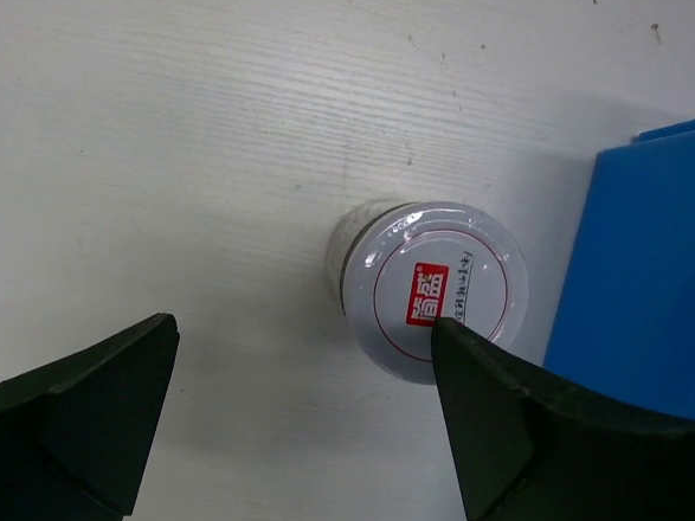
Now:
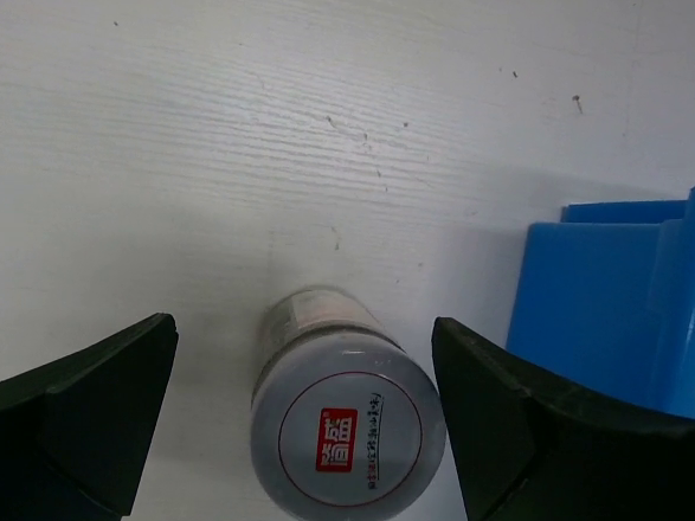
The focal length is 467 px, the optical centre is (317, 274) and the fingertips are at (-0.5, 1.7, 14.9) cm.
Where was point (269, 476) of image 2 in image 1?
[366, 339]
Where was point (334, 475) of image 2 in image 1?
[423, 329]
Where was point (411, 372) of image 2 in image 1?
[500, 233]
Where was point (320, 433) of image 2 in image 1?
[412, 287]
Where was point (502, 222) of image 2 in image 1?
[572, 148]
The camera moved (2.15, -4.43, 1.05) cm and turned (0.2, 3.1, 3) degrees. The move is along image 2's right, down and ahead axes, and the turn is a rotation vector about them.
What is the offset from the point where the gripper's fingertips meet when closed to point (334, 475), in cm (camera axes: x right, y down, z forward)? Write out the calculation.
Same point in image 1: (423, 329)
Lens distortion: small
Without the rotation = (423, 329) rotated by (-0.2, -3.1, -3) degrees = (400, 325)
Parallax in y = 325 − 475 = -150 px
Pixels from centre = 325 − 274 = 51 px
Depth = (focal length × move down − pixels from centre × move ahead) ÷ parallax = (467 × (-4.43) − 51 × 1.05) ÷ (-150) = (-2068.81 − 53.55) ÷ (-150) = -2122.36 ÷ (-150) = 14.1 cm
Right of the camera = (x − centre x) × depth ÷ focal length = (334 − 317) × 14.1 ÷ 467 = 0.5 cm
Down from the camera = (y − centre y) × depth ÷ focal length = (475 − 274) × 14.1 ÷ 467 = 6.1 cm
From the fingertips = (right, down, depth) − fingertips = (0.5, 6.1, 14.1) − (-0.5, 1.7, 14.9) = (1.0, 4.4, -0.8) cm
Between the fingers? no
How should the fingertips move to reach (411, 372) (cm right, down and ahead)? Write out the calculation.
Same point in image 1: (500, 233)
Lens distortion: small
Without the rotation = (500, 233) rotated by (-0.2, -3.1, -3) degrees = (469, 227)
Parallax in y = 227 − 372 = -145 px
Pixels from centre = 227 − 274 = -47 px
Depth = (focal length × move down − pixels from centre × move ahead) ÷ parallax = (467 × (-4.43) − (-47) × 1.05) ÷ (-145) = (-2068.81 − (-49.35)) ÷ (-145) = -2019.46 ÷ (-145) = 13.9 cm
Right of the camera = (x − centre x) × depth ÷ focal length = (411 − 317) × 13.9 ÷ 467 = 2.8 cm
Down from the camera = (y − centre y) × depth ÷ focal length = (372 − 274) × 13.9 ÷ 467 = 2.9 cm
From the fingertips = (right, down, depth) − fingertips = (2.8, 2.9, 13.9) − (-0.5, 1.7, 14.9) = (3.3, 1.2, -1.0) cm
Between the fingers? maybe
